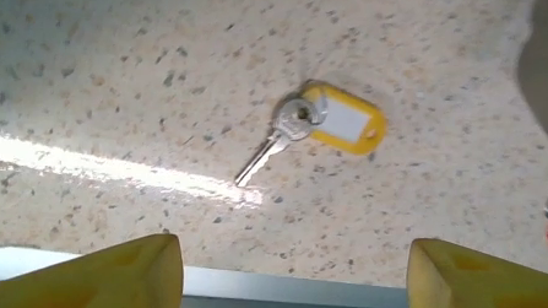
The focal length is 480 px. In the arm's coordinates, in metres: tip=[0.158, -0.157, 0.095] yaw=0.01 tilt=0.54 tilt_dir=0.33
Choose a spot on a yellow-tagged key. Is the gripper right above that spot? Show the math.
Yellow-tagged key: at (328, 121)
Where the gripper would land: (171, 118)
Error right in the image ≈ 0.063 m
Error up in the image ≈ -0.013 m
Image right, in the arm's axes = (cos(yaw), sin(yaw)) = (cos(0.01), sin(0.01)) = (1.000, 0.010)
Image up, in the arm's axes = (-sin(yaw), cos(yaw)) = (-0.010, 1.000)
Move = error right × image right + error up × image up = 0.063 × (1.000, 0.010) + (-0.013) × (-0.010, 1.000) = (0.063, -0.012) m
New position = tip + move = (0.158, -0.157) + (0.063, -0.012) = (0.221, -0.169) m
Distance to move = √(0.063² + (-0.012)²) = 0.064 m
Lined up (within 0.02 m)? 0.064 ≥ 0.02, so no
